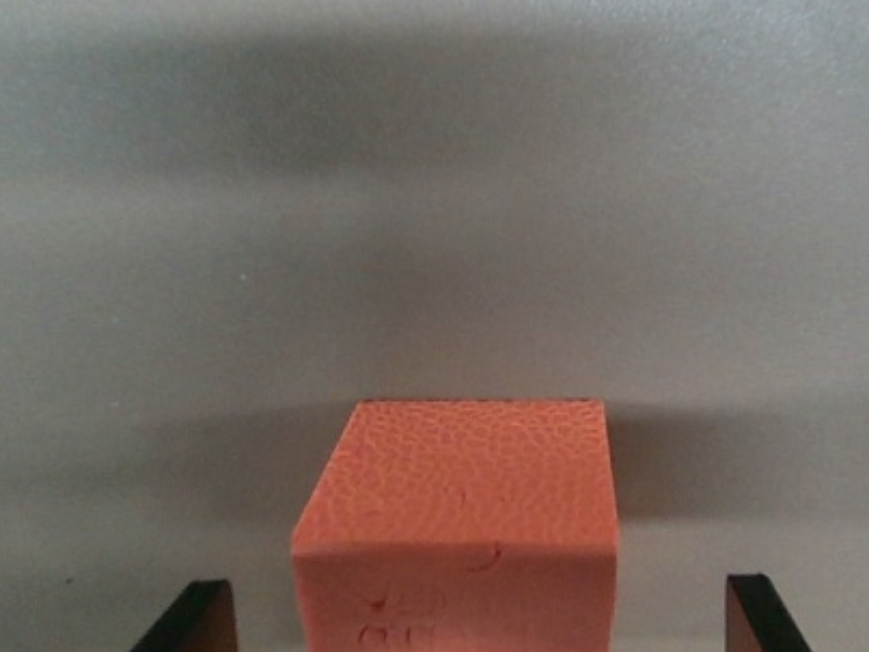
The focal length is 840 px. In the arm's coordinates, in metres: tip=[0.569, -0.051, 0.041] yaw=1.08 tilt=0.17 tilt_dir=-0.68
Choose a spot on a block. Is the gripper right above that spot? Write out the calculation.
Block: pixel (458, 527)
Spot straight below the gripper: (483, 596)
Offset right in the picture ≈ -0.002 m
Offset up in the picture ≈ 0.024 m
Picture right, in the arm's axes = (cos(yaw), sin(yaw)) = (cos(1.08), sin(1.08)) = (0.471, 0.882)
Picture up, in the arm's axes = (-sin(yaw), cos(yaw)) = (-0.882, 0.471)
Move = offset right × picture right + offset up × picture up = -0.002 × (0.471, 0.882) + 0.024 × (-0.882, 0.471) = (-0.022, 0.010) m
New position = tip + move = (0.569, -0.051) + (-0.022, 0.010) = (0.547, -0.041) m
Length of the move = √((-0.022)² + 0.010²) = 0.024 m
Lined up (within 0.02 m)? 0.024 ≥ 0.02, so no
